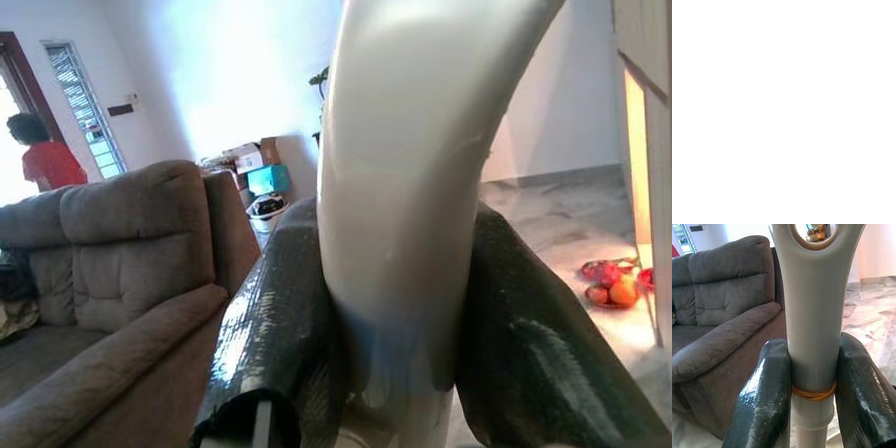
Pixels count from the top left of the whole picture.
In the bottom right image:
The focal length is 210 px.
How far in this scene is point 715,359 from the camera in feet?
2.859

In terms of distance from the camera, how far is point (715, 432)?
103.7 cm

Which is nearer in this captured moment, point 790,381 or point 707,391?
point 790,381

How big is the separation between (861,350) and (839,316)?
0.83 inches

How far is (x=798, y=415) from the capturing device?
0.318 feet

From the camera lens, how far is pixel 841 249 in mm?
58

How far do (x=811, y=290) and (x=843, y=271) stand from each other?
1.1 centimetres

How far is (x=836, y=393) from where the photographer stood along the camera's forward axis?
8.0 cm

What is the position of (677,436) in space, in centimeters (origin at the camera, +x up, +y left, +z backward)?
(-57.2, 60.4, -121.5)

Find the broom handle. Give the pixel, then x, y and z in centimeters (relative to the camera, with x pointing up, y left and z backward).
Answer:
(811, 324), at (0.4, -0.9, -7.1)

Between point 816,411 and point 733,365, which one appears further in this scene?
point 733,365

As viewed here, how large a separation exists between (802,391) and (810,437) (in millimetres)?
39

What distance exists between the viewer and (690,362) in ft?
2.727

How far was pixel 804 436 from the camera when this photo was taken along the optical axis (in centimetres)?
11.1

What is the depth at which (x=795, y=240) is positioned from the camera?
60mm

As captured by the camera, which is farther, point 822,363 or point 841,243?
point 822,363

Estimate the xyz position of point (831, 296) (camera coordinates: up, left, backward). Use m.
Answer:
(0.013, -0.015, -0.065)

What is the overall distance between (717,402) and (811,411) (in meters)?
0.898
